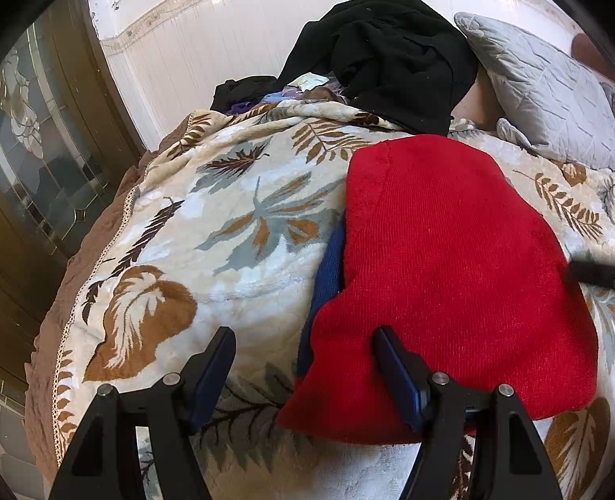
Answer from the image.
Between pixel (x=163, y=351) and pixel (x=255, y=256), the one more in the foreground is pixel (x=163, y=351).
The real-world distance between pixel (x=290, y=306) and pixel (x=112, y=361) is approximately 0.18m.
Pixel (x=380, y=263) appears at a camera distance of 0.13m.
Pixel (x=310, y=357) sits 0.11m from the camera.
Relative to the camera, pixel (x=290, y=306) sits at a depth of 0.17m.
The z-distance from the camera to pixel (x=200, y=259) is 0.22m.
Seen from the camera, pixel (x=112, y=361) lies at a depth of 0.15m.
